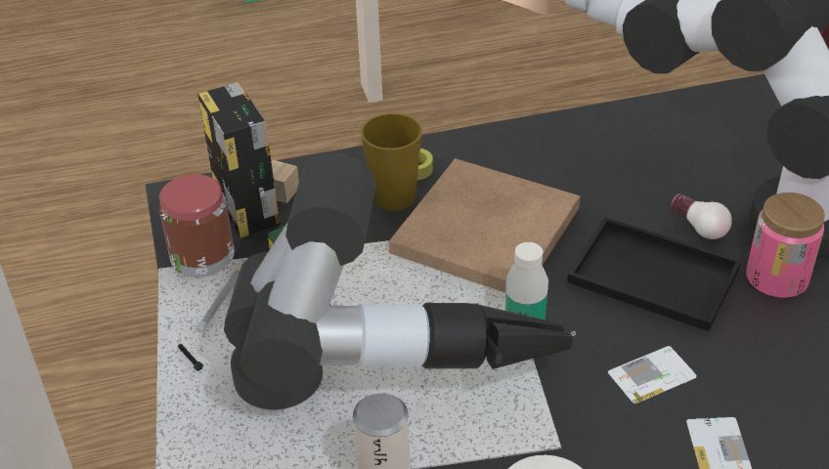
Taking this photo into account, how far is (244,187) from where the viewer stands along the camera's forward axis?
1446mm

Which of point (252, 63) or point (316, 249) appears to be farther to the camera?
point (252, 63)

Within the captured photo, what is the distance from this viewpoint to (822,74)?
1339 mm

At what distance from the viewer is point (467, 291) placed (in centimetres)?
140.7

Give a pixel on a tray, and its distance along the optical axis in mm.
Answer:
[655, 273], 1423 mm

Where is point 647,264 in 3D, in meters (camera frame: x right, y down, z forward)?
(0.289, 0.037, 1.436)

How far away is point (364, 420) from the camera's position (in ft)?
3.583

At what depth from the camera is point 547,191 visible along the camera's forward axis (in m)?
1.513

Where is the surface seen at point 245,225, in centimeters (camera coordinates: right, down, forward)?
(-21.6, -1.2, 148.4)

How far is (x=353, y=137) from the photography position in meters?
3.077

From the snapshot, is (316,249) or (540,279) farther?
(540,279)

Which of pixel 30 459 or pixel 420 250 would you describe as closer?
pixel 420 250

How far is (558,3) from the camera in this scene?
3571 mm

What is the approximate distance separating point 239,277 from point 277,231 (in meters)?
0.221

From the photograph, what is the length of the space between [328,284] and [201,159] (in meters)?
1.968

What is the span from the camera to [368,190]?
1130 millimetres

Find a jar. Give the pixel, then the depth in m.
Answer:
[196, 225], 1.376 m

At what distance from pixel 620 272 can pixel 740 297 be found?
146mm

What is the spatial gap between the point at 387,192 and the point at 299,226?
416mm
